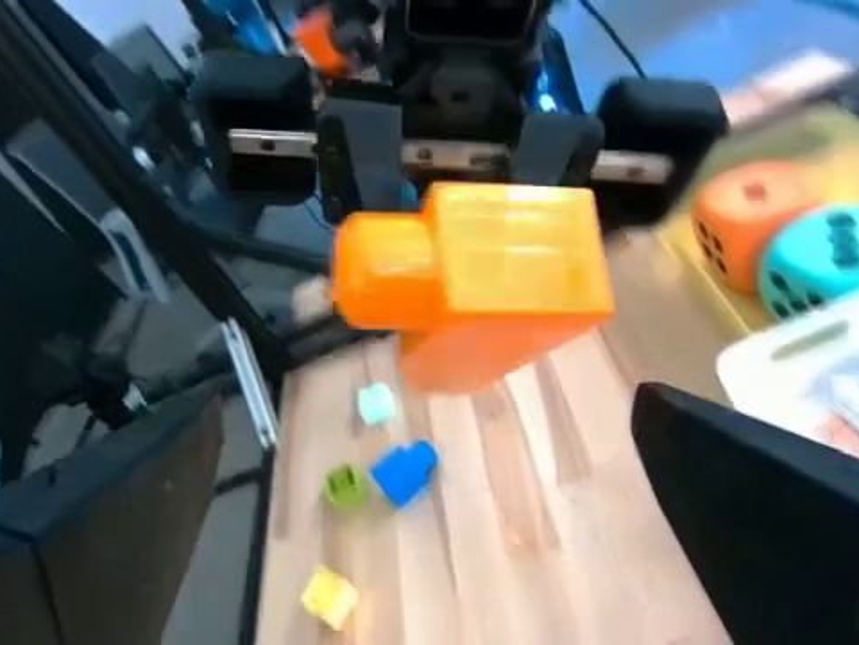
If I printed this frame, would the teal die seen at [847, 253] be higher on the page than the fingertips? yes
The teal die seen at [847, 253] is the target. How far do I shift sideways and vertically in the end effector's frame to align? 31 cm right and 4 cm down
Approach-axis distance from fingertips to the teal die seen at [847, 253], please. roughly 30 cm
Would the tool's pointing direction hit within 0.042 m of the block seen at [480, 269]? yes
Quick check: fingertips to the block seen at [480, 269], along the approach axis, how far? roughly 2 cm
